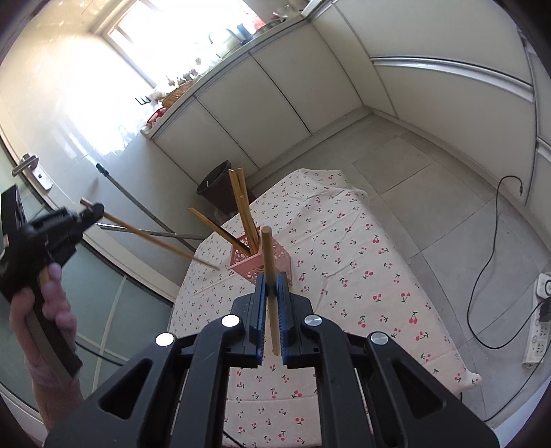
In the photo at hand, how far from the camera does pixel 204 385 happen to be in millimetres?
46

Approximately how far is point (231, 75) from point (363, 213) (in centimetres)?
106.9

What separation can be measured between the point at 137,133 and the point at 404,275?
1451 mm

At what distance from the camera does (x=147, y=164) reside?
1026 mm

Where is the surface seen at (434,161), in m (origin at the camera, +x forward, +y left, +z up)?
(0.628, -0.646, 0.265)

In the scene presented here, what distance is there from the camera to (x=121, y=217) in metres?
0.733

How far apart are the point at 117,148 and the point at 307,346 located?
1232 mm

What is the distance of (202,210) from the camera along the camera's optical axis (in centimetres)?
128.8

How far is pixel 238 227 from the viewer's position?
2.114 ft

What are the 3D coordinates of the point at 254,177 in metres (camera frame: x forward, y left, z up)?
(1.395, 0.114, 0.337)

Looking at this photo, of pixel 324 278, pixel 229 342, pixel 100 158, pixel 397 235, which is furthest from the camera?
pixel 100 158

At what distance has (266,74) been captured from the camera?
0.959 meters

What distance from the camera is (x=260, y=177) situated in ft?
4.579

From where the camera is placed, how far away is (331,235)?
407 millimetres

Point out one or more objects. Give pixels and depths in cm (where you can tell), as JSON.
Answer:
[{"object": "cable", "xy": [488, 262]}, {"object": "pink holder", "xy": [263, 264]}, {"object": "cherry-print cloth", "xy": [344, 248], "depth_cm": 36.8}]

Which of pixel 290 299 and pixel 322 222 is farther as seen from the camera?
pixel 322 222

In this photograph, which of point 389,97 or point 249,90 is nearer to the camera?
point 389,97

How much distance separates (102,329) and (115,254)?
24.6cm
